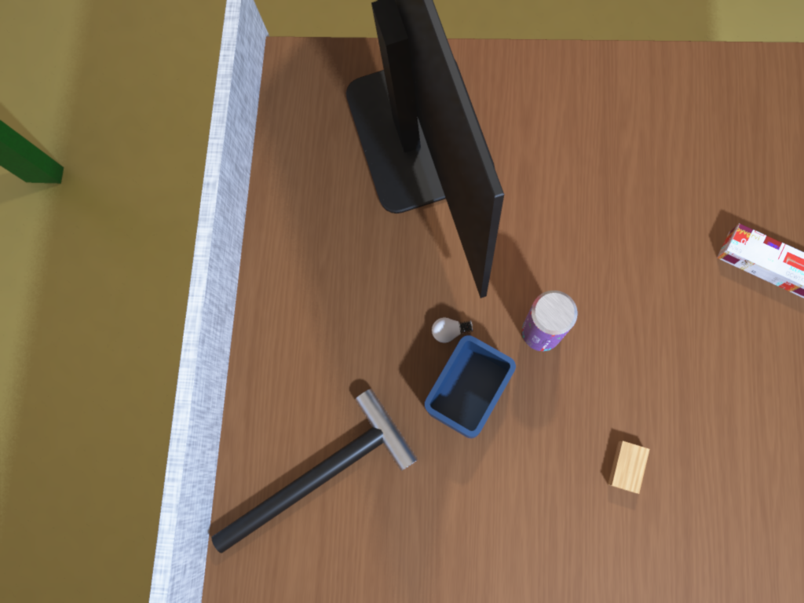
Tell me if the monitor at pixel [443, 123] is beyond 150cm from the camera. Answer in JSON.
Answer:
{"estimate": false}
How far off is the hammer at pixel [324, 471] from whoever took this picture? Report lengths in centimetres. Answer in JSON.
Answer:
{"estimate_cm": 91.4}
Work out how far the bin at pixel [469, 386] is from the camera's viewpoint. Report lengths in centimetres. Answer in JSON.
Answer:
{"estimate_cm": 94.6}
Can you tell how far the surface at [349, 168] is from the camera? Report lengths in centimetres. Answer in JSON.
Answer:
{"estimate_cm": 103.1}
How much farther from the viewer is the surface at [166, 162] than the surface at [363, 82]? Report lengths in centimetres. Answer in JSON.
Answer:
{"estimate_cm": 99.7}
